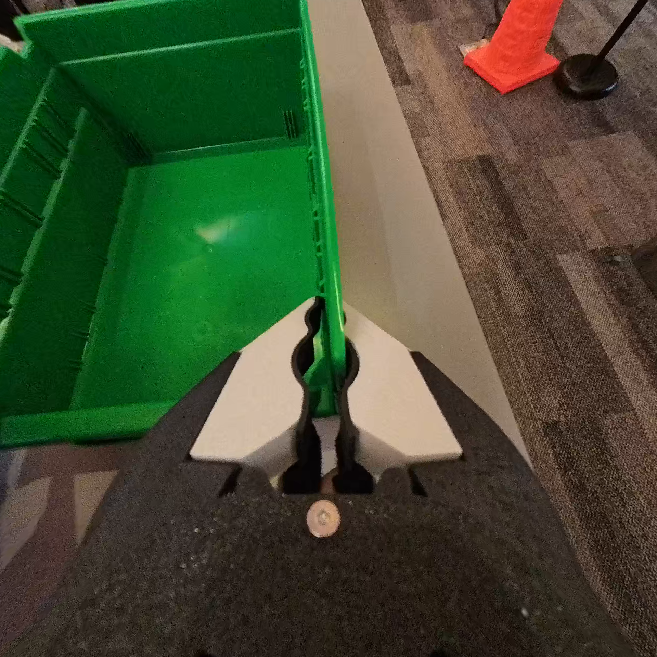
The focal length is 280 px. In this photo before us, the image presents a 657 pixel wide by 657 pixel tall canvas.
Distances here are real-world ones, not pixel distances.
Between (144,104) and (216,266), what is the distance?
165 millimetres

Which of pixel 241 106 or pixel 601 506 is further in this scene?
pixel 601 506

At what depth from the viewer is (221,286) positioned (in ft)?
0.741

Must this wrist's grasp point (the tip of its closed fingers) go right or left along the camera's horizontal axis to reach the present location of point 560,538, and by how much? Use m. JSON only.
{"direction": "right", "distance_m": 0.043}

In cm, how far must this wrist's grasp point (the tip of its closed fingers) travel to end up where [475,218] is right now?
107.0

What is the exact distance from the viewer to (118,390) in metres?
0.201

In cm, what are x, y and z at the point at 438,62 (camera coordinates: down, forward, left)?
(-128.2, 133.0, -53.1)

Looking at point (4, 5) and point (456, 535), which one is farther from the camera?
point (4, 5)

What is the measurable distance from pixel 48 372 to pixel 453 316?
0.928 feet

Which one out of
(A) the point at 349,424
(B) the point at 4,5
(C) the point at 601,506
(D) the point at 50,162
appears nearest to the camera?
(A) the point at 349,424

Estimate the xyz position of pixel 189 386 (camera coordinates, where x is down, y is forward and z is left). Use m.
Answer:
(0.042, 0.199, 0.100)

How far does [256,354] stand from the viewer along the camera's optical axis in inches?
3.71

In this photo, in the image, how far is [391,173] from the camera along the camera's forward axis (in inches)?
10.15

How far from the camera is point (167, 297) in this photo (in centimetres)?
22.6

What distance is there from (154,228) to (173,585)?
0.282 metres

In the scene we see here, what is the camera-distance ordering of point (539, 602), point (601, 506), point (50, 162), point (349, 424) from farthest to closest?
point (601, 506) → point (50, 162) → point (349, 424) → point (539, 602)

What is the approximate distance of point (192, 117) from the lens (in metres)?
0.259

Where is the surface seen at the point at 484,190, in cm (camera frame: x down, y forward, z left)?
(-52.1, 104.0, -58.8)

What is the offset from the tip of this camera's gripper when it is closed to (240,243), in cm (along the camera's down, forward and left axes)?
(-5.8, 8.7, 7.5)

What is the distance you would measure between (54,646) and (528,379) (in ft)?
3.193

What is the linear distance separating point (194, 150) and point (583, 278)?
1.131 meters

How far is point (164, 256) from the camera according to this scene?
0.789 feet

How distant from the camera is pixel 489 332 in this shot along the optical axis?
2.775 feet

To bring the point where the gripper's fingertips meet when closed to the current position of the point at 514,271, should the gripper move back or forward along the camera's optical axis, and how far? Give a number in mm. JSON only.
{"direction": "forward", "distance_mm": 761}

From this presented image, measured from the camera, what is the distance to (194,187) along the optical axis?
26.6cm

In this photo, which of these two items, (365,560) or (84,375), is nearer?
(365,560)

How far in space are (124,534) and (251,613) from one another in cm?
2.9
